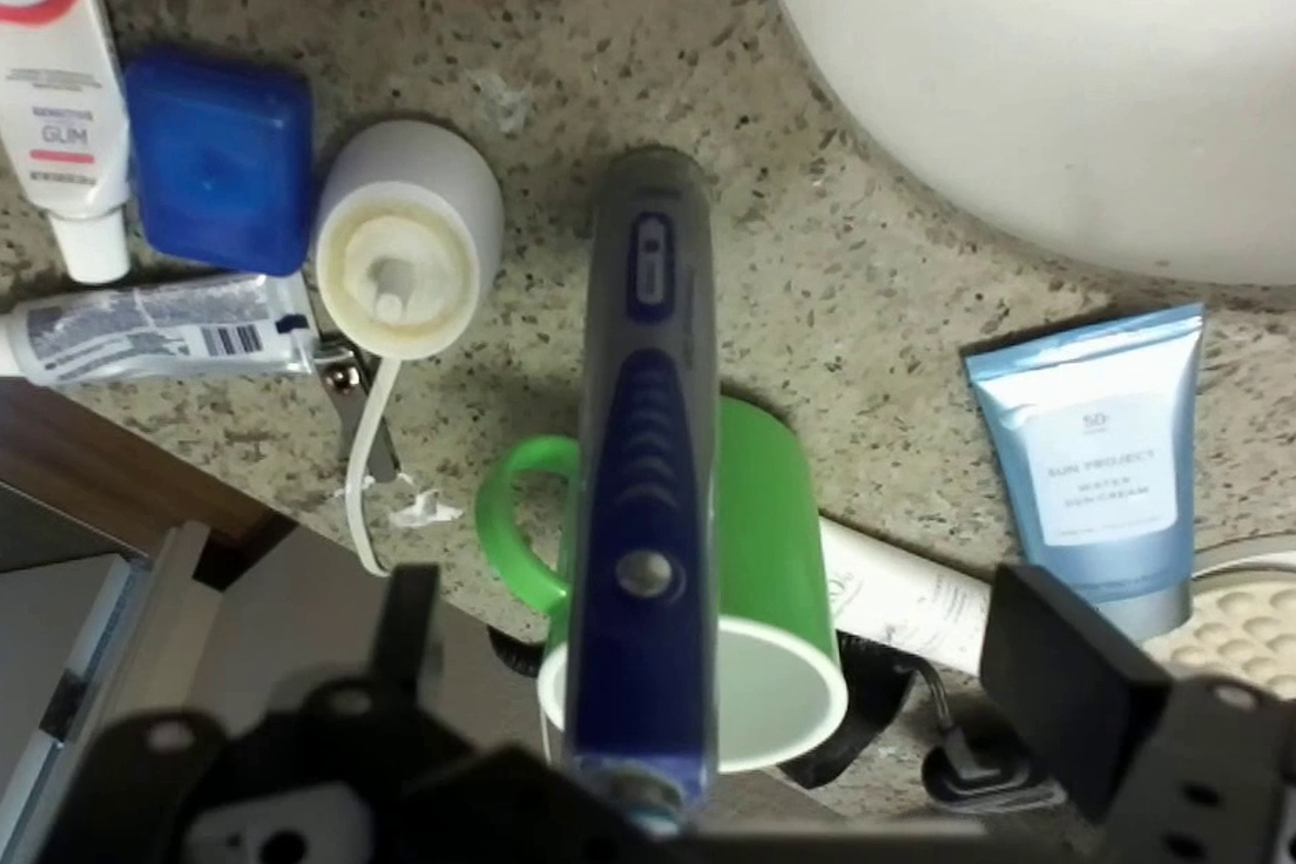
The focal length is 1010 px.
<question>Which direction should a lid resting on the green mug be shifted in the image to cover the crumpled silver tube at 149,330 instead, left or right?</question>
<answer>left</answer>
<question>If a caption for this image read 'the green mug is on the right, the toothpaste tube at 57,112 is on the left', would the caption contain an error?</question>
<answer>no</answer>
<question>Which direction, left or right as seen by the camera, moves the toothpaste tube at 57,112 horizontally farther from the Sun Project sun cream tube at 1097,457?</question>
<answer>left</answer>
<question>If this photo were flipped upside down, would the crumpled silver tube at 149,330 appear above the toothpaste tube at 57,112?</question>
<answer>yes</answer>
